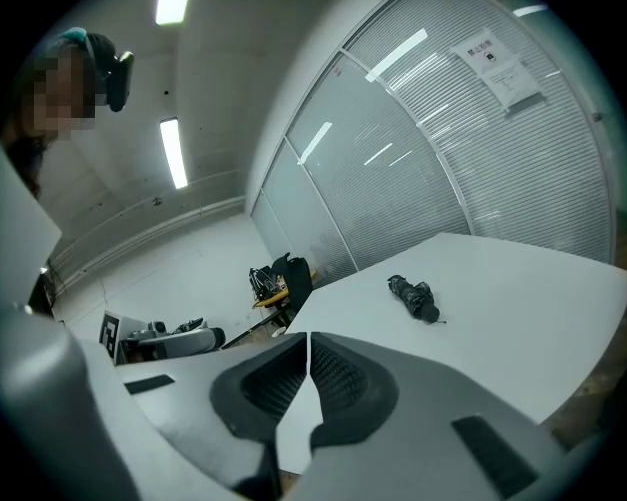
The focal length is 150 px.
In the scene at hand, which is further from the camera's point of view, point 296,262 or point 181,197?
point 181,197

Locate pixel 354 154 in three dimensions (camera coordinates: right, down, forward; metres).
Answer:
(0.328, -0.771, 1.075)

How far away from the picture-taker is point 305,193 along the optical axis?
166.4cm

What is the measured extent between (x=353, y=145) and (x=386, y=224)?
27.09 inches

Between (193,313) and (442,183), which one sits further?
(193,313)

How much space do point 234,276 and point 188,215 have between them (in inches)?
55.54

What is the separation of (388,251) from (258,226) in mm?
2573

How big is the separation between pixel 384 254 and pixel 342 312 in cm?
88.2

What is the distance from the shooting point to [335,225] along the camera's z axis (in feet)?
5.04

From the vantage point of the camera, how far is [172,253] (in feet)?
7.45

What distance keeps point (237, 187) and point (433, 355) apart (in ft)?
12.03

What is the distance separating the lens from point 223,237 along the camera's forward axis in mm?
2809

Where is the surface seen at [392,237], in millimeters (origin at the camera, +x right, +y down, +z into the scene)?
(643, -107, 1148)

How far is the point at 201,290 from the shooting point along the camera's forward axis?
7.772ft

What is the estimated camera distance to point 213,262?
2.60 metres

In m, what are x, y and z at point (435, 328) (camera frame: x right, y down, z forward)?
(0.286, 0.182, 0.273)

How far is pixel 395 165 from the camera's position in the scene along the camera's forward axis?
2.948ft

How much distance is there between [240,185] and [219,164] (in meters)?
0.59

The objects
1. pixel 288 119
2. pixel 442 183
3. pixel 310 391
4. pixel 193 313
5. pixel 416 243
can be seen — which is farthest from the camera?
pixel 193 313

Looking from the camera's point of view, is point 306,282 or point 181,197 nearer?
point 306,282

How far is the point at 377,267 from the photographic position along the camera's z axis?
0.85 m

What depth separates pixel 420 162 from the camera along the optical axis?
2.535ft

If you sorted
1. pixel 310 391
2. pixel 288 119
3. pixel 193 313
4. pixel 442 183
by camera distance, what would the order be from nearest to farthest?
pixel 310 391
pixel 442 183
pixel 288 119
pixel 193 313
